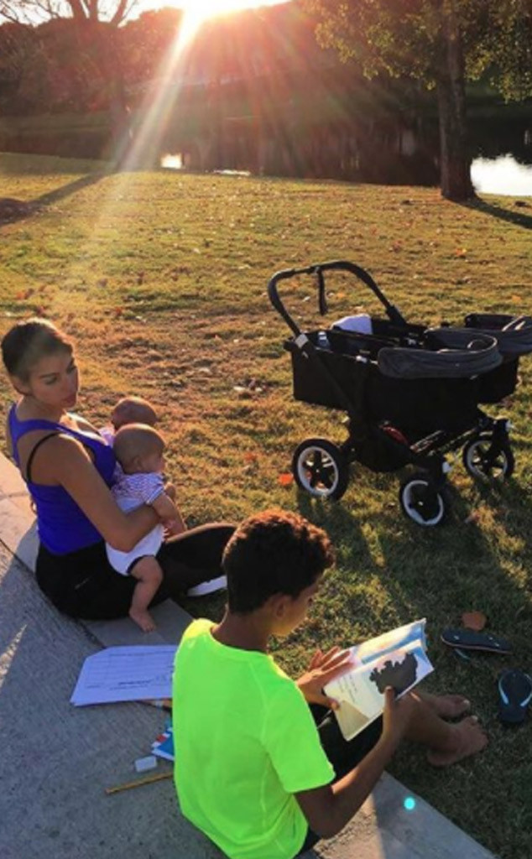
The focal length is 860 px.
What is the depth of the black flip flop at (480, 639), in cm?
332.0
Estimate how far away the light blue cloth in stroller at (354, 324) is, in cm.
482.8
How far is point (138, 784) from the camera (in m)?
2.746
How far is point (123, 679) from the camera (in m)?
3.215
